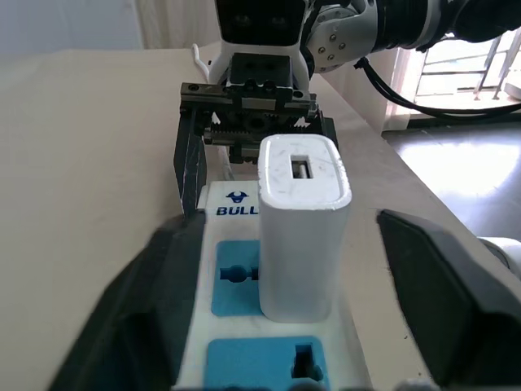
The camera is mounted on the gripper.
Let's figure out how wide the white charger at column 301, row 227 is.
Answer:
around 22 mm
Actual length of the white charger at column 301, row 227, please.
Answer:
around 62 mm
Checking: how far is the white charger at column 301, row 227 from my camera right now?
Answer:
around 81 mm
